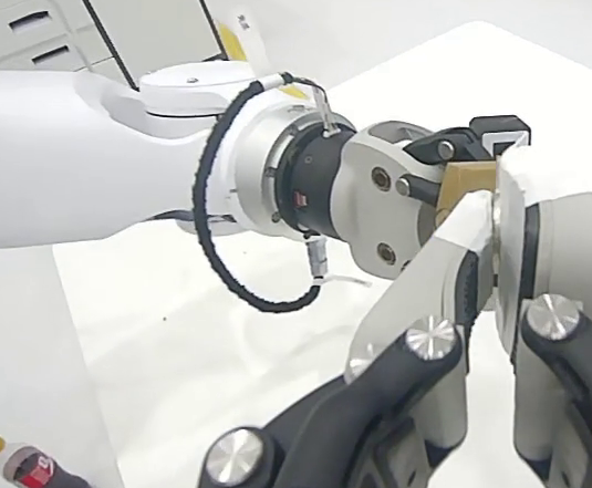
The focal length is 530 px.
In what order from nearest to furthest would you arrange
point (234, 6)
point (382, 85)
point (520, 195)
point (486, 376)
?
point (520, 195) → point (486, 376) → point (382, 85) → point (234, 6)

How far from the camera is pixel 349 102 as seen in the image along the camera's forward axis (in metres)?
0.660

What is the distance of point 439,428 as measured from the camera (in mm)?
87

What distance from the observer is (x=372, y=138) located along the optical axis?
23.4 cm

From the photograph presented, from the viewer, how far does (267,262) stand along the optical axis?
1.710ft

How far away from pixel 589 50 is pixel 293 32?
1385 mm

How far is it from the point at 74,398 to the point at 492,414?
4.366ft

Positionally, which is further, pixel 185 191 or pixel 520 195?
pixel 185 191

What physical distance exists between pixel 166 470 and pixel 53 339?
1.334m

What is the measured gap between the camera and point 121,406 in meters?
0.475

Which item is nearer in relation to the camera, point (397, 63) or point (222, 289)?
point (222, 289)

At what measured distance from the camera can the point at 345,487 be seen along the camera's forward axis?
0.070 metres

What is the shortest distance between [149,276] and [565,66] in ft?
1.698

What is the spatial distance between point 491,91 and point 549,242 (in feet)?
1.846

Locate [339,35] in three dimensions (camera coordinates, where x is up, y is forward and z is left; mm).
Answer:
(950, 2403, -193)

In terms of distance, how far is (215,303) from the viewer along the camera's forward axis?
0.512m

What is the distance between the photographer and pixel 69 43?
2394mm

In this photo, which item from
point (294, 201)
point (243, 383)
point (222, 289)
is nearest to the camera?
point (294, 201)

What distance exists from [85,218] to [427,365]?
0.906 feet

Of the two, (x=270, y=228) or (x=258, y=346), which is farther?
(x=258, y=346)

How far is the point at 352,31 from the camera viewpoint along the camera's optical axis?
2402mm

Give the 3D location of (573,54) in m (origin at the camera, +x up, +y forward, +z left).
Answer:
(0.728, 1.788, -1.048)

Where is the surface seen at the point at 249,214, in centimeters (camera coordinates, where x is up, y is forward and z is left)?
(1.6, 29.8, 2.1)
